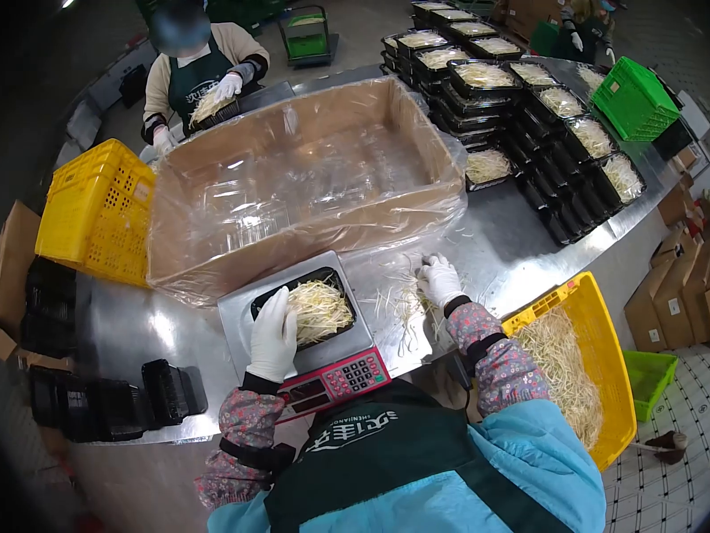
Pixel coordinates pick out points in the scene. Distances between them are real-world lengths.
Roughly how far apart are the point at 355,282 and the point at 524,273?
45.3cm

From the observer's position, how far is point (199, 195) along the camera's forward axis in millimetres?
770

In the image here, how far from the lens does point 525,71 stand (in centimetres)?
49.3

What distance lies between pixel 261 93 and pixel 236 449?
40.95 inches

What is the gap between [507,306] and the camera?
0.608m

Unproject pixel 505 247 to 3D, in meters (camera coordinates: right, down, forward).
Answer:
(0.408, -0.050, 0.660)

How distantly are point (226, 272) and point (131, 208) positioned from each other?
39.8cm

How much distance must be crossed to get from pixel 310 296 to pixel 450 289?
28.4 cm

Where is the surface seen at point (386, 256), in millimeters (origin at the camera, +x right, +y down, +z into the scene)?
(80, -26, 682)

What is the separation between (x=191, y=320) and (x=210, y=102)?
2.238 ft

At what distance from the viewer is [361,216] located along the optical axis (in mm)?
515

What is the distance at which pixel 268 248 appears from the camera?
508 mm

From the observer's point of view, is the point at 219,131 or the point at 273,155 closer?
the point at 219,131

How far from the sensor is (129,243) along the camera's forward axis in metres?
0.556

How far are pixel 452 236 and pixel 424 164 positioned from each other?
0.677 ft

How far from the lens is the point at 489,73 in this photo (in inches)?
18.68

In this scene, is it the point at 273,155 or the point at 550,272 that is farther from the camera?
the point at 273,155

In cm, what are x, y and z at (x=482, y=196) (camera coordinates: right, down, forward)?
(36.3, -20.4, 70.7)

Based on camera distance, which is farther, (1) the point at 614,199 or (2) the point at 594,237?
(2) the point at 594,237

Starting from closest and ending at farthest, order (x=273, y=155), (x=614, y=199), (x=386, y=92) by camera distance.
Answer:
(x=614, y=199) < (x=386, y=92) < (x=273, y=155)

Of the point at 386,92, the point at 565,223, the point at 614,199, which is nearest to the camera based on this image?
the point at 614,199

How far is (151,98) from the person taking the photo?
70.8 cm

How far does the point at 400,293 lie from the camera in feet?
2.094
